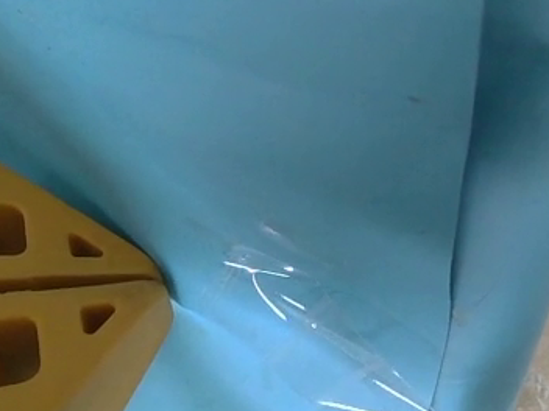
- Which is nearer to the camera, would you say: point (428, 122) or point (226, 375)? Tell me briefly.
- In the depth comparison of point (428, 122) and point (226, 375), the closer one is point (428, 122).
- Which is the more distant of point (152, 58) and point (36, 126)? Tell me briefly.
- Of the pair point (152, 58) and point (36, 126), the one farther out is point (36, 126).
- How far is it from point (226, 375) over to point (445, 235) in meters? Tell me briefly.
- distance from point (226, 375) to point (445, 235) is roughly 0.059 meters
